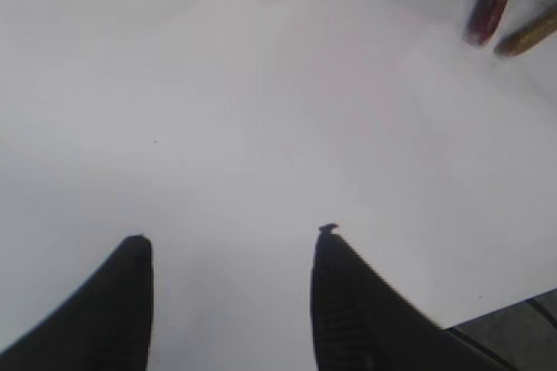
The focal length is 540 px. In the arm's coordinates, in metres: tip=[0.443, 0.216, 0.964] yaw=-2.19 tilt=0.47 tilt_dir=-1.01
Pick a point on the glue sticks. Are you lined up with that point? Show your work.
Glue sticks: at (487, 1)
Spot straight below the gripper: (164, 206)
Offset right in the picture ~ 0.208 m
Offset up in the picture ~ 0.131 m
Picture right, in the arm's axes = (cos(yaw), sin(yaw)) = (cos(-2.19), sin(-2.19)) = (-0.580, -0.814)
Picture up, in the arm's axes = (-sin(yaw), cos(yaw)) = (0.814, -0.580)
Move = offset right * picture right + offset up * picture up = 0.208 * (-0.580, -0.814) + 0.131 * (0.814, -0.580) = (-0.014, -0.245) m
Goal = tip + move = (0.443, 0.216) + (-0.014, -0.245) = (0.429, -0.029) m
Distance to move = sqrt((-0.014)**2 + (-0.245)**2) = 0.245 m
Lined up (within 0.02 m)? 0.245 >= 0.02, so no
